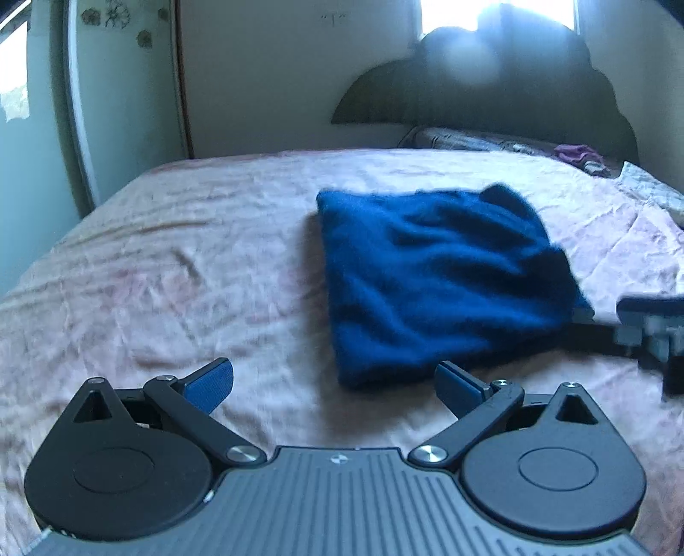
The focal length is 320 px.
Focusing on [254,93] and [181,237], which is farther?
[254,93]

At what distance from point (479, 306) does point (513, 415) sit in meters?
0.14

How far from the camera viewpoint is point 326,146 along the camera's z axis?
1471mm

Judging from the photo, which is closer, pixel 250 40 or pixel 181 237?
pixel 181 237

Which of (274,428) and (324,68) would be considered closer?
(274,428)

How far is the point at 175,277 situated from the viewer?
0.28 m

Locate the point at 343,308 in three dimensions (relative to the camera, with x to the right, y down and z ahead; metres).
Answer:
(0.003, 0.014, 0.204)

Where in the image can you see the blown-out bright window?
(451, 11)

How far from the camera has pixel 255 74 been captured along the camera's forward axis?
125.0 centimetres

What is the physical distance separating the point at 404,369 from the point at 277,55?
1.57 meters

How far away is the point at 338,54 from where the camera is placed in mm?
1208

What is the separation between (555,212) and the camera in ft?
1.34

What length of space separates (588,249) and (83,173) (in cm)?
119.1

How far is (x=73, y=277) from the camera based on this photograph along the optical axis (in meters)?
0.28

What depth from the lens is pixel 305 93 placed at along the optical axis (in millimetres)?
1317

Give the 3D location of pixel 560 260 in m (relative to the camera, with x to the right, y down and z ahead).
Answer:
(0.181, -0.022, 0.214)

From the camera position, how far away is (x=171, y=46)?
1.05 m

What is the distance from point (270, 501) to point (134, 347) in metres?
0.21
